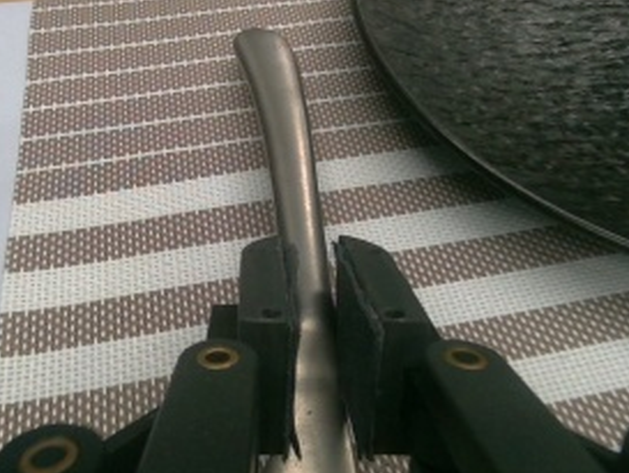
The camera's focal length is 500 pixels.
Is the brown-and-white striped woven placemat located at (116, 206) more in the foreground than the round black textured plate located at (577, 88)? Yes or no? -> Yes.
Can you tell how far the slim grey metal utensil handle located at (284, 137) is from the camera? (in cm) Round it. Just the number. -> 13
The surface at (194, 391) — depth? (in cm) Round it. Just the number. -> 6
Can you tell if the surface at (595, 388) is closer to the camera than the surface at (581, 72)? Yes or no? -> Yes.
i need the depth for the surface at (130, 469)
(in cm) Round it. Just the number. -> 6
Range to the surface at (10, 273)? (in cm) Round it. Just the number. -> 12
